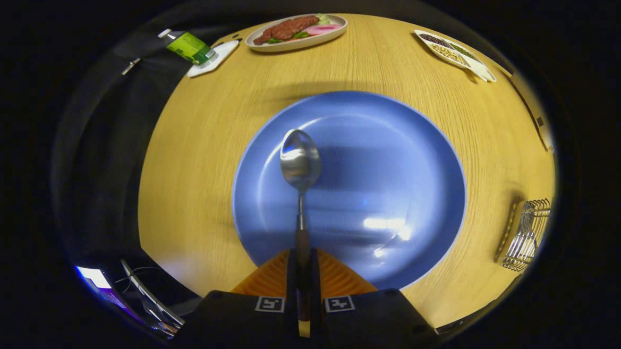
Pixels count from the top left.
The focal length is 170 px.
<question>i need the depth for the blue plate at (418,161)
In centimetres, please. Roughly is fine. Say it as you would aloud. If it isn't there, say "unknown".</question>
<answer>fourteen centimetres</answer>
<question>For this photo, is pixel (277,142) or pixel (383,256) closer to the camera?</question>
<answer>pixel (383,256)</answer>
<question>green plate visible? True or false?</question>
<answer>false</answer>
<question>Estimate how far from the lens pixel (407,129) is. In centimetres, please. Roughly is fine. Say it as you would aloud.</question>
<answer>fourteen centimetres</answer>
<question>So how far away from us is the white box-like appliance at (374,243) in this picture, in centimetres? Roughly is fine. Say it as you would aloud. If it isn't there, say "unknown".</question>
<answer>unknown</answer>
